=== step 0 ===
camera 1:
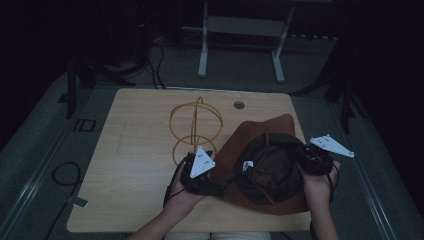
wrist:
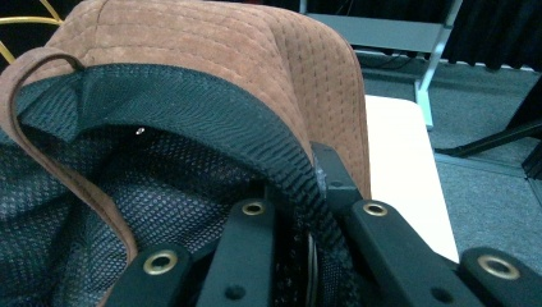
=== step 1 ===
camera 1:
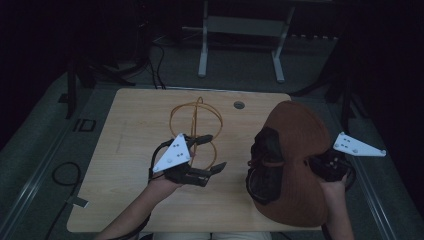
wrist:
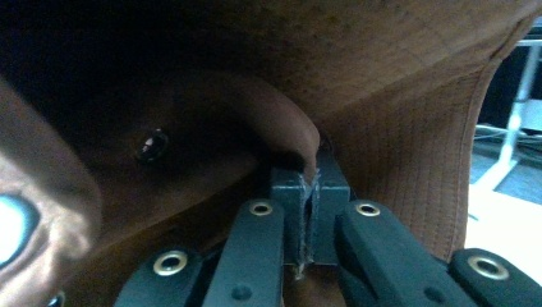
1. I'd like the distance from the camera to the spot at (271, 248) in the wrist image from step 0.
The depth of the spot at (271, 248) in the wrist image from step 0 is 0.2 ft.
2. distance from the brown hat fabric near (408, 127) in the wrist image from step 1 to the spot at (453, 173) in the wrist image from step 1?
The direct distance between the brown hat fabric near (408, 127) in the wrist image from step 1 and the spot at (453, 173) in the wrist image from step 1 works out to 0.1 ft.
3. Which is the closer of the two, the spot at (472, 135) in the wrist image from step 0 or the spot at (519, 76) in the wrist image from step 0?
Depth-wise, of the spot at (472, 135) in the wrist image from step 0 and the spot at (519, 76) in the wrist image from step 0, the nearer is the spot at (472, 135) in the wrist image from step 0.
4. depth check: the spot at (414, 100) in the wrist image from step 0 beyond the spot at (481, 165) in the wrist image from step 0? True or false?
True
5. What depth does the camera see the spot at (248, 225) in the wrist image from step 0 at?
Seen from the camera, the spot at (248, 225) in the wrist image from step 0 lies at a depth of 0.2 ft.
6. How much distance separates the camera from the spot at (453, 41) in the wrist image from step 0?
The distance from the camera to the spot at (453, 41) in the wrist image from step 0 comes out to 6.0 ft.
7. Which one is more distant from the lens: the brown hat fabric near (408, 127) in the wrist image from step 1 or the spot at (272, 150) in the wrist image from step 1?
Looking at the brown hat fabric near (408, 127) in the wrist image from step 1 and the spot at (272, 150) in the wrist image from step 1, the one further back is the brown hat fabric near (408, 127) in the wrist image from step 1.
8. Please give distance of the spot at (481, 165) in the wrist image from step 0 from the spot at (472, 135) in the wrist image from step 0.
Straight-line distance, the spot at (481, 165) in the wrist image from step 0 to the spot at (472, 135) in the wrist image from step 0: 0.7 ft.
